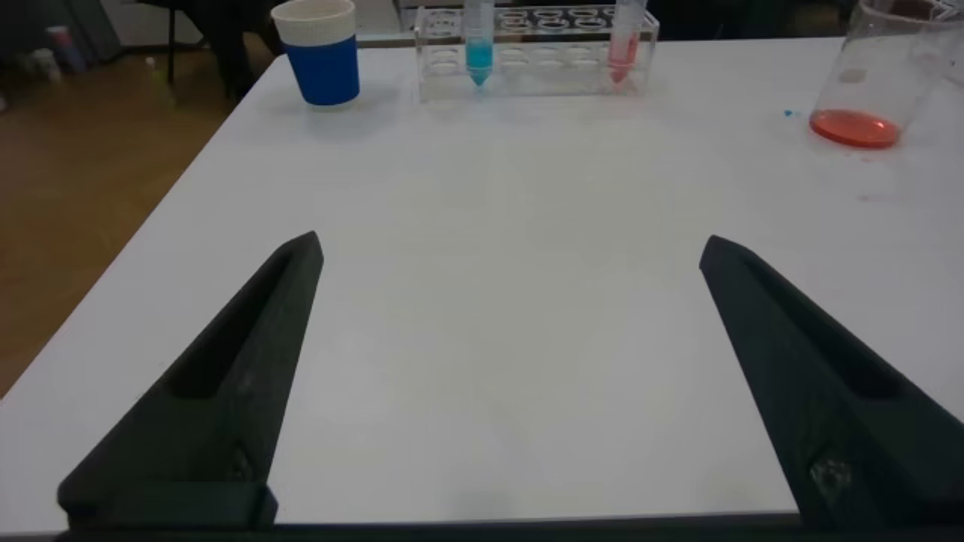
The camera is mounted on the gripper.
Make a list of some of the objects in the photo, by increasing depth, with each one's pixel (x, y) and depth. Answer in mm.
1. clear beaker: [893, 53]; 372 mm
2. blue and white cup: [318, 36]; 439 mm
3. test tube: [636, 23]; 468 mm
4. test tube: [482, 65]; 490 mm
5. clear plastic tube rack: [550, 50]; 502 mm

